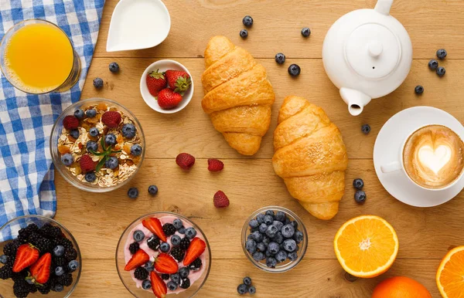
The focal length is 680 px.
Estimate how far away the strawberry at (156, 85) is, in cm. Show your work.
Edge pixels: (156, 70), (155, 97)
True size ~ 3.4 cm
Size in pixels = sqrt((156 - 155)**2 + (97 - 70)**2) = 27 px
Depth = focal length * true size / size in pixels = 680 * 3.4 / 27 = 85.6 cm
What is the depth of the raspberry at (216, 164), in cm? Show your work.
Edge pixels: (207, 165), (224, 165)
True size ~ 2.1 cm
Size in pixels = 224 - 207 = 17 px
Depth = focal length * true size / size in pixels = 680 * 2.1 / 17 = 84.0 cm
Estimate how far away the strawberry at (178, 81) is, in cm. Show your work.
Edge pixels: (166, 81), (191, 81)
True size ~ 3.1 cm
Size in pixels = 191 - 166 = 25 px
Depth = focal length * true size / size in pixels = 680 * 3.1 / 25 = 84.3 cm
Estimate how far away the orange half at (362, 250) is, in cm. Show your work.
Edge pixels: (333, 246), (398, 246)
True size ~ 8.0 cm
Size in pixels = 398 - 333 = 65 px
Depth = focal length * true size / size in pixels = 680 * 8.0 / 65 = 83.7 cm
